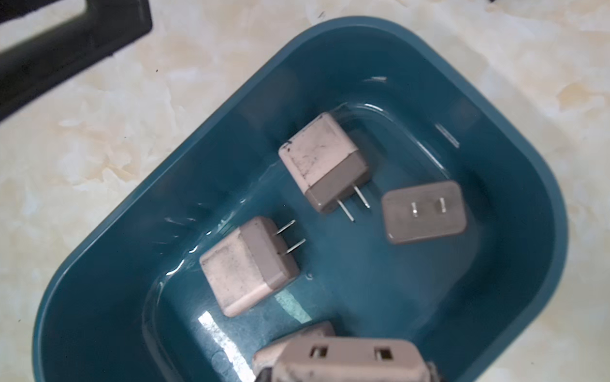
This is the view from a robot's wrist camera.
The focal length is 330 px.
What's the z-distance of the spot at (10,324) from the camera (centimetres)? Approximately 26.0 cm.
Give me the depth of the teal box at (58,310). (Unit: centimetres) Somewhere near 19.0 cm.
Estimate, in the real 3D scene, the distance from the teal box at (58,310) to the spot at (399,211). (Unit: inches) That's roughly 7.4 in.
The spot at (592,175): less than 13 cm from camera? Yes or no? no
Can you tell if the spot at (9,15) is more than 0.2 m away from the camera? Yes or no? no
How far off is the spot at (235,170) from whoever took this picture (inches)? Its depth is about 8.4 in.
